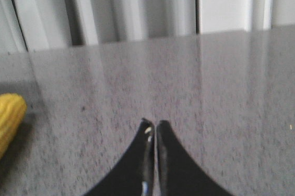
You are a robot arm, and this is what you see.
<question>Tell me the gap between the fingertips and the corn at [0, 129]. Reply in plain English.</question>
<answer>The corn at [0, 129] is 0.212 m away.</answer>
